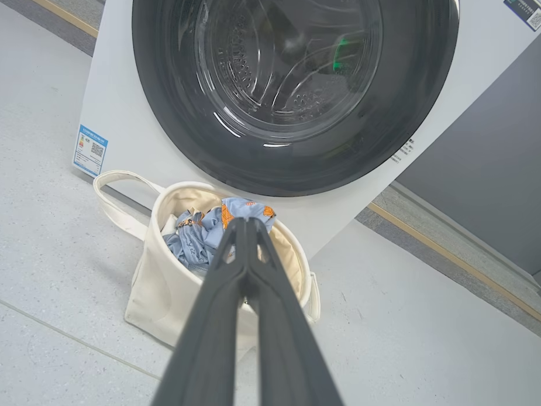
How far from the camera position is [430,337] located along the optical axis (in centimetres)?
103.6

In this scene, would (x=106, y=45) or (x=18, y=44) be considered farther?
(x=18, y=44)

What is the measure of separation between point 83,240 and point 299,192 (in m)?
0.466

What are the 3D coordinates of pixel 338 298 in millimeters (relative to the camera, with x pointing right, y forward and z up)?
(211, 913, -298)

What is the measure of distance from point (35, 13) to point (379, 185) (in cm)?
154.6

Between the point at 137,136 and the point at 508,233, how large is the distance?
6.648 feet

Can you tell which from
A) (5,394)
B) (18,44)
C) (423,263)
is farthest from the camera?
(423,263)

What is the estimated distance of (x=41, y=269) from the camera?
502mm

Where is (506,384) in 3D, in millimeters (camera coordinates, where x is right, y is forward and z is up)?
(880, 1080, -675)

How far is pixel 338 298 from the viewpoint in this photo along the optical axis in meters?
0.917

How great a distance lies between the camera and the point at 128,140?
1.983 feet

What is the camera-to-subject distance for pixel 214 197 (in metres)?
0.604

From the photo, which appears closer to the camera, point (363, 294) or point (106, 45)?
point (106, 45)

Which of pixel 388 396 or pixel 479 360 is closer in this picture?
pixel 388 396

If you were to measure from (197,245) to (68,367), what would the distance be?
0.272 m

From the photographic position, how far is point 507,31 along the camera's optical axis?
411 millimetres

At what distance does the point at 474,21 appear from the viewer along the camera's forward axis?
409mm

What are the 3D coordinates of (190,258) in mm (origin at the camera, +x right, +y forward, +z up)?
(-138, 494, -97)

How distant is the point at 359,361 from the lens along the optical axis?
0.783m

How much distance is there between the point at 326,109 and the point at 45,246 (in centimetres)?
59.6

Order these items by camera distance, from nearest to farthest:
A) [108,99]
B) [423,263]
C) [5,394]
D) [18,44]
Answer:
[5,394]
[108,99]
[18,44]
[423,263]

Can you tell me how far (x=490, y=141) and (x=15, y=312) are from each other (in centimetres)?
187.8

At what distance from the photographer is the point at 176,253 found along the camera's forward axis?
1.598 feet
